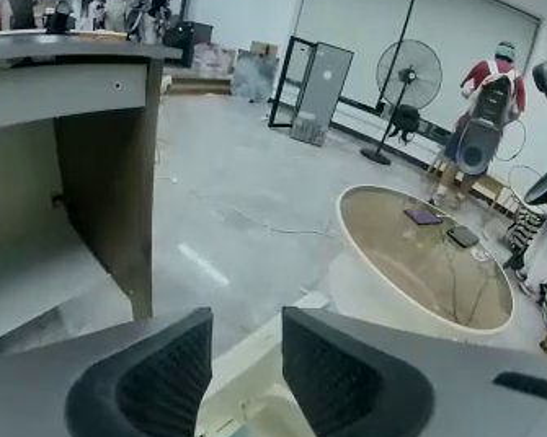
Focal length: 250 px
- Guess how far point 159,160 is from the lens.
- around 150.4 cm
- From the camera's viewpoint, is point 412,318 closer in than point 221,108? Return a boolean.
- true
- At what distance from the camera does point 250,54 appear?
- around 339.5 cm
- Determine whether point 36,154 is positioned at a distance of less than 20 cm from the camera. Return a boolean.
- false
